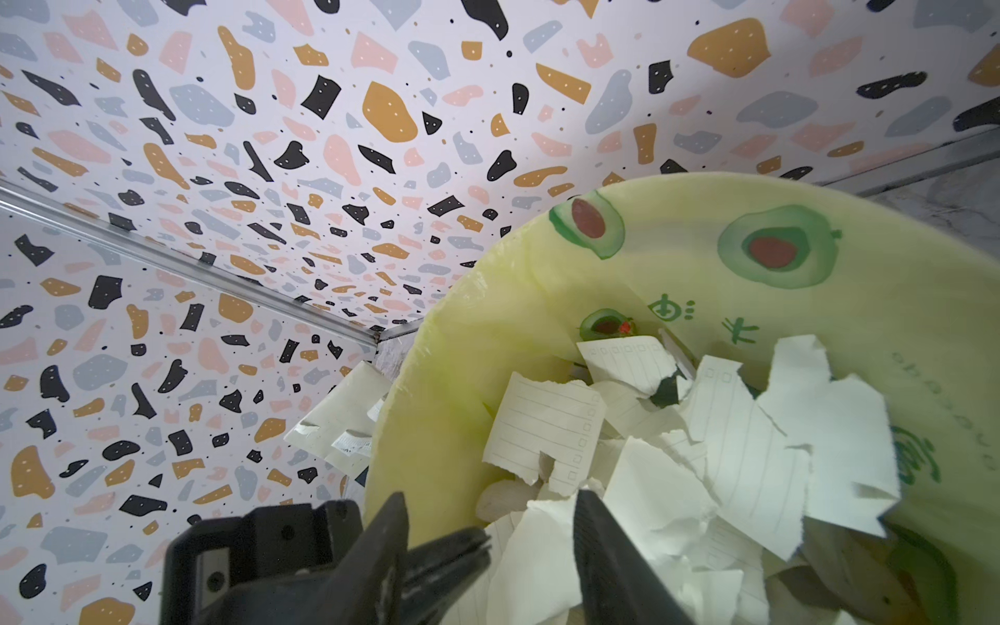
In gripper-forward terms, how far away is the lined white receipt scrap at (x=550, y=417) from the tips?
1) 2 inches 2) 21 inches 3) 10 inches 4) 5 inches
4
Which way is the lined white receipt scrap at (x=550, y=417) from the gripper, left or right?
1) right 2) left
1
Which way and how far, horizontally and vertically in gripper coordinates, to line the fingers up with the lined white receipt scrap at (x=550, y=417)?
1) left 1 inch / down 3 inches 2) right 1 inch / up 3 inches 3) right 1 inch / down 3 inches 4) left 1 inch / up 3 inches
3
